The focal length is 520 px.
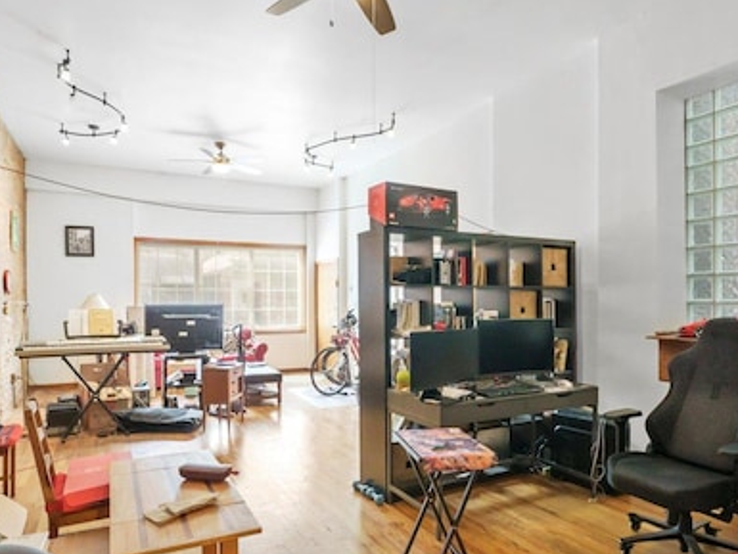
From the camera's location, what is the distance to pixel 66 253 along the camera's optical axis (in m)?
7.60

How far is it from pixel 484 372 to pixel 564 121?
2329mm

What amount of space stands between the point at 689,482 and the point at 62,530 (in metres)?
2.78

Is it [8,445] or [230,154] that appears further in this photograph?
[230,154]

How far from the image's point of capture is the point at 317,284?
923 cm

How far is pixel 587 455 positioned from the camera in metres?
3.62

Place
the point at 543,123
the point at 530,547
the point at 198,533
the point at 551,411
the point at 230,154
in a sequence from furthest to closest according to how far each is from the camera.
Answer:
1. the point at 230,154
2. the point at 543,123
3. the point at 551,411
4. the point at 530,547
5. the point at 198,533

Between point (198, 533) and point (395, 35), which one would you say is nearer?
point (198, 533)

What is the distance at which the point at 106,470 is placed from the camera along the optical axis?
2.42m

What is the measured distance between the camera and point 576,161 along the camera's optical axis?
429 centimetres

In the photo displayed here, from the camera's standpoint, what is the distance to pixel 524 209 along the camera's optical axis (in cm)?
483

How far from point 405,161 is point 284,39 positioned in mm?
3100

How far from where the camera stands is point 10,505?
260 centimetres

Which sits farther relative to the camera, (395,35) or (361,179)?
(361,179)

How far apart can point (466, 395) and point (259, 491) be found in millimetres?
1607

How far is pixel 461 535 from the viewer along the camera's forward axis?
2.88 metres

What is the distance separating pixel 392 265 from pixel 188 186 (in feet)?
19.0

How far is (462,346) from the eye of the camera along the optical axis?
3.41m

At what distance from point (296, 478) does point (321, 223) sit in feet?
19.3

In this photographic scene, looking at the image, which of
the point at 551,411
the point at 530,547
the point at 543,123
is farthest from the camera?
the point at 543,123

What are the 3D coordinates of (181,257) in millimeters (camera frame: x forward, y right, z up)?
(8500, -3036, 293)

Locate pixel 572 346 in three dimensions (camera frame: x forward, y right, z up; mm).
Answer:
(4157, 1641, -563)

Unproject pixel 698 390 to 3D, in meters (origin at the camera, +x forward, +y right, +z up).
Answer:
(2.75, 1.77, -0.61)
